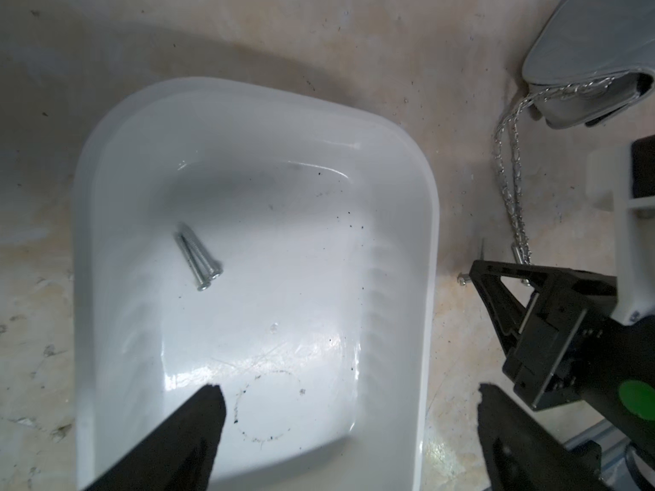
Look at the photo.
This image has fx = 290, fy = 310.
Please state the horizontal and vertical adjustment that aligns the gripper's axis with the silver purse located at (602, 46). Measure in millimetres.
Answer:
191mm right; 111mm up
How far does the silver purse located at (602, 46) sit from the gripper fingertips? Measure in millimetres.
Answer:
approximately 297mm
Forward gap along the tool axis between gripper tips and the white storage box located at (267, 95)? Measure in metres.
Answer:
approximately 0.079m
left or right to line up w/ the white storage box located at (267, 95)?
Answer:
left
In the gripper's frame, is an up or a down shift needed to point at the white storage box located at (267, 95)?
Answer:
up
